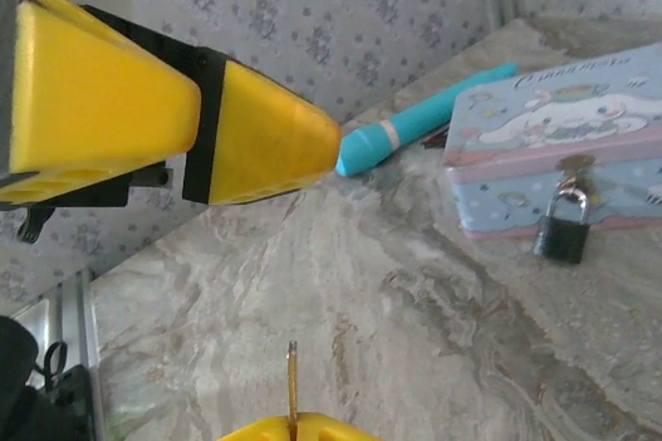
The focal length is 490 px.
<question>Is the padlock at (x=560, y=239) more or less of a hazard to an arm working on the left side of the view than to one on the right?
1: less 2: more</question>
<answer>1</answer>
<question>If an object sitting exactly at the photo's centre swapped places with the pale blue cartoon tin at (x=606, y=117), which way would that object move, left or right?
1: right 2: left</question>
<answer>1</answer>
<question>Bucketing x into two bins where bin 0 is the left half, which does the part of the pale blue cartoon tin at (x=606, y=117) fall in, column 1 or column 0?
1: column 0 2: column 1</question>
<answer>2</answer>
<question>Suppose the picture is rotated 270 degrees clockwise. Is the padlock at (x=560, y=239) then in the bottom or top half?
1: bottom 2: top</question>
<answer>2</answer>
